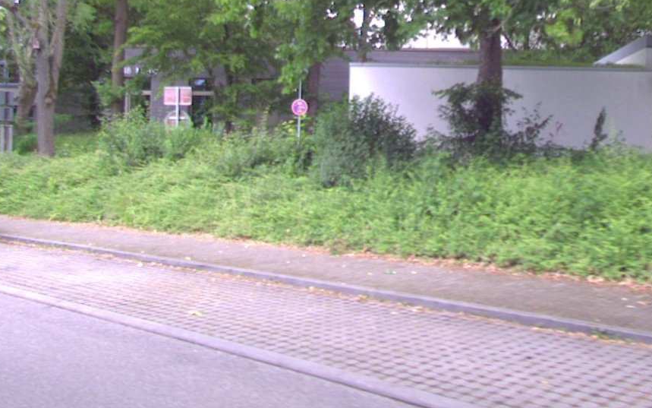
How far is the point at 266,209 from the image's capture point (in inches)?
453

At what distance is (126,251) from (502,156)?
6.03 metres

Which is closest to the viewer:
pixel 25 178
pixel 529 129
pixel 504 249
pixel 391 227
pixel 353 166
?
pixel 504 249

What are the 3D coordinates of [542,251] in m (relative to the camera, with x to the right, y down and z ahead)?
(2.36, 0.50, 8.13)

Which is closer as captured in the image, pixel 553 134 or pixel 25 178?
pixel 553 134

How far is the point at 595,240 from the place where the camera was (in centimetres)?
798

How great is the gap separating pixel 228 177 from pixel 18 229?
3.56 metres

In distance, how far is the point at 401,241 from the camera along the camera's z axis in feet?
30.8

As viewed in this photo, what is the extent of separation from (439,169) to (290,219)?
2.42 m

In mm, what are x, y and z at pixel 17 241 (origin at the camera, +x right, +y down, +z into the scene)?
(-4633, 513, 12006)

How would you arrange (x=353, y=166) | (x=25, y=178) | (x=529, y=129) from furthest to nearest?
(x=25, y=178) > (x=529, y=129) > (x=353, y=166)

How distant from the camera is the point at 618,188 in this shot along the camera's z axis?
8354mm

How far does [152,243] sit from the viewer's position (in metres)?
11.2

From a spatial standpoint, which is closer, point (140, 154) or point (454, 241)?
point (454, 241)

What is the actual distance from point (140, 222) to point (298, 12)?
4.40 m

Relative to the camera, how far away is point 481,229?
8878 mm

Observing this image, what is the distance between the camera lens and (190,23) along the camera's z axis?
30109 mm

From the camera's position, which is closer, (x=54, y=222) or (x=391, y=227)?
(x=391, y=227)

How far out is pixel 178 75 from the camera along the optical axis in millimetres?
33741

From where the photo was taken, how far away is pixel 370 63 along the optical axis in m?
15.9

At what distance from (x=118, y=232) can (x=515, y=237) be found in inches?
267

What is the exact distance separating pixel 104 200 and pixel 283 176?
153 inches

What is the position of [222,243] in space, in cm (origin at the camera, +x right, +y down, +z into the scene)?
(-144, 52, 1094)
